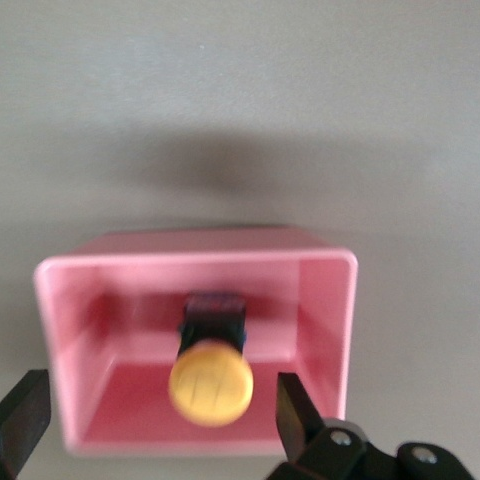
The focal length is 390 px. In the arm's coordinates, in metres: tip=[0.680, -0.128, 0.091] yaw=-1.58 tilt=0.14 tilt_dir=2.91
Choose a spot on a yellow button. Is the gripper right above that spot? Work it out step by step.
Yellow button: pixel (211, 382)
Where the gripper would land: (176, 311)
Offset right in the image ≈ 0.019 m
Offset up in the image ≈ -0.009 m
Image right, in the arm's axes = (cos(yaw), sin(yaw)) = (cos(-1.58), sin(-1.58)) = (-0.009, -1.000)
Image up, in the arm's axes = (-sin(yaw), cos(yaw)) = (1.000, -0.009)
Move = offset right * image right + offset up * image up = 0.019 * (-0.009, -1.000) + (-0.009) * (1.000, -0.009) = (-0.009, -0.019) m
Target = tip + move = (0.680, -0.128) + (-0.009, -0.019) = (0.671, -0.147) m
Length of the move = sqrt((-0.009)^2 + (-0.019)^2) = 0.021 m
Lined up (within 0.02 m)? 0.021 >= 0.02, so no
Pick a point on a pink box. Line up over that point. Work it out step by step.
Pink box: pixel (111, 295)
Where the gripper would land: (176, 311)
Offset right in the image ≈ -0.044 m
Offset up in the image ≈ 0.002 m
Image right, in the arm's axes = (cos(yaw), sin(yaw)) = (cos(-1.58), sin(-1.58)) = (-0.009, -1.000)
Image up, in the arm's axes = (-sin(yaw), cos(yaw)) = (1.000, -0.009)
Move = offset right * image right + offset up * image up = -0.044 * (-0.009, -1.000) + 0.002 * (1.000, -0.009) = (0.002, 0.044) m
Target = tip + move = (0.680, -0.128) + (0.002, 0.044) = (0.682, -0.084) m
Length of the move = sqrt(0.002^2 + 0.044^2) = 0.044 m
Lined up to begin with (within 0.02 m)? 0.044 >= 0.02, so no
